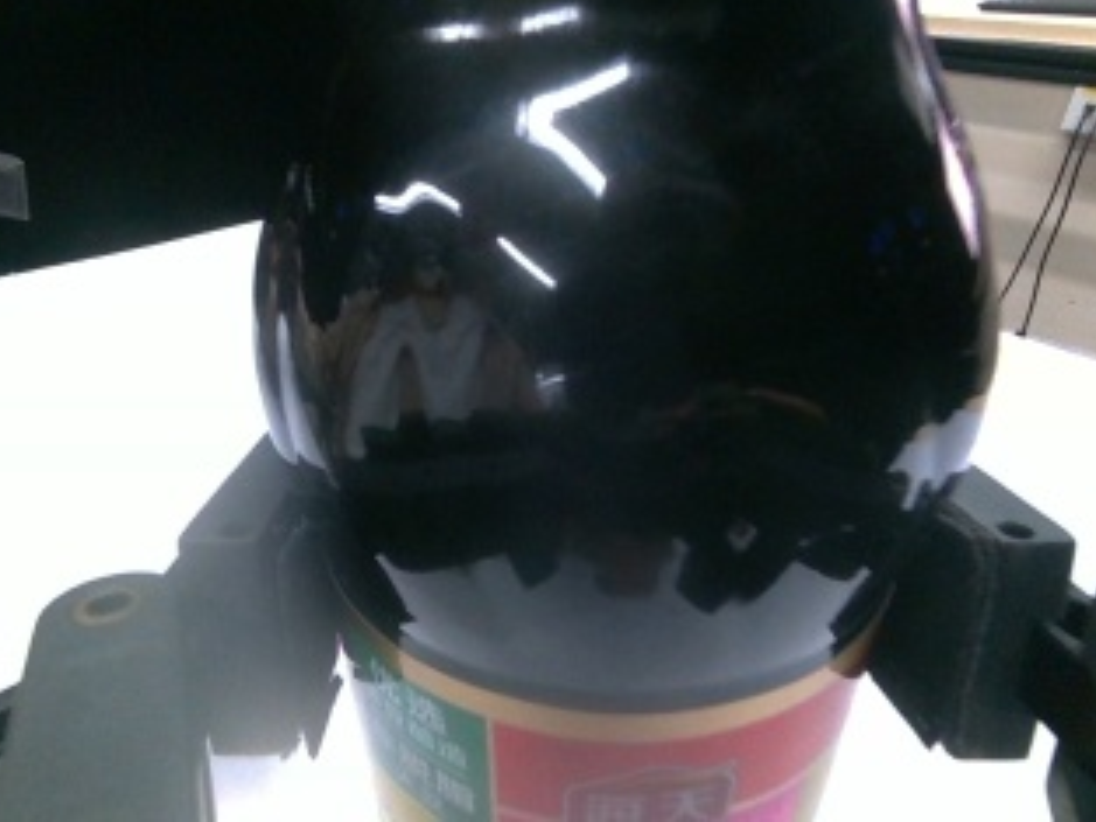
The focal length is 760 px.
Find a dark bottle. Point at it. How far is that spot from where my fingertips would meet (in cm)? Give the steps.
Where the fingertips would meet: pixel (577, 445), depth ≈ 11.2 cm
Dark bottle: pixel (625, 309), depth ≈ 4.9 cm
Ahead = object depth - fingertip depth = 4.9 - 11.2 = -6.3 cm
Right of the fingertips ≈ -0.2 cm
Down from the fingertips ≈ -1.2 cm
Straight-line distance = √(ahead² + right² + down²) = √((-6.3)² + (-0.2)² + (-1.2)²) = 6.4 cm
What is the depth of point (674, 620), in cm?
5.8
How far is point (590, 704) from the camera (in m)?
0.063
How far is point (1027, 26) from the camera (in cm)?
104.7
